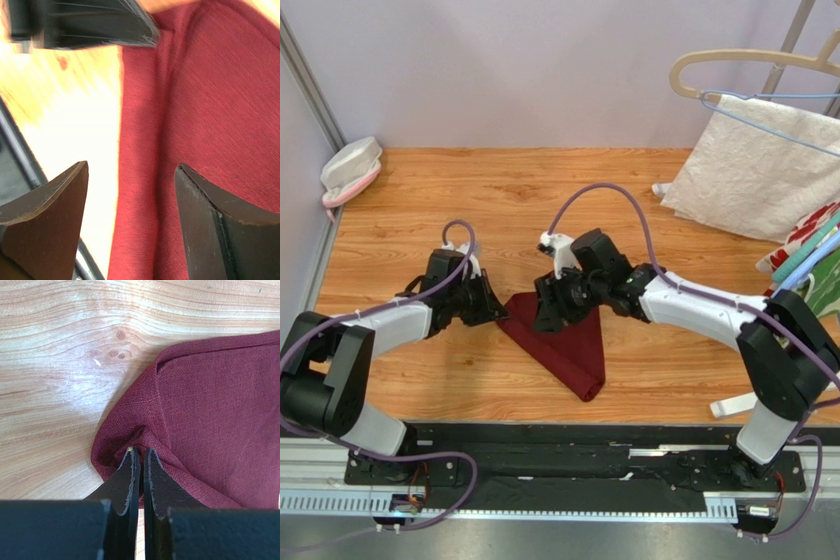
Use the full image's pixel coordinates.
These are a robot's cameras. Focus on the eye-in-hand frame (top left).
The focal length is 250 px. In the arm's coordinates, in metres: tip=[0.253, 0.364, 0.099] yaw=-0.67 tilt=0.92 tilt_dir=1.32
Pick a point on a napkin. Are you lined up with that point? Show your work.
Napkin: at (265, 116)
Spot straight below the gripper: (176, 152)
Offset right in the image: about 0.070 m
Offset up in the image: about 0.030 m
Image right, in the arm's axes = (cos(yaw), sin(yaw)) = (cos(-0.67), sin(-0.67)) = (0.784, -0.621)
Image up, in the arm's axes = (-sin(yaw), cos(yaw)) = (0.621, 0.784)
Move = offset right * image right + offset up * image up = 0.070 * (0.784, -0.621) + 0.030 * (0.621, 0.784) = (0.074, -0.020) m
Target = tip + move = (0.253, 0.364) + (0.074, -0.020) = (0.327, 0.344) m
Distance to move = sqrt(0.074^2 + (-0.020)^2) = 0.077 m
Lined up (within 0.02 m)? 0.077 >= 0.02, so no
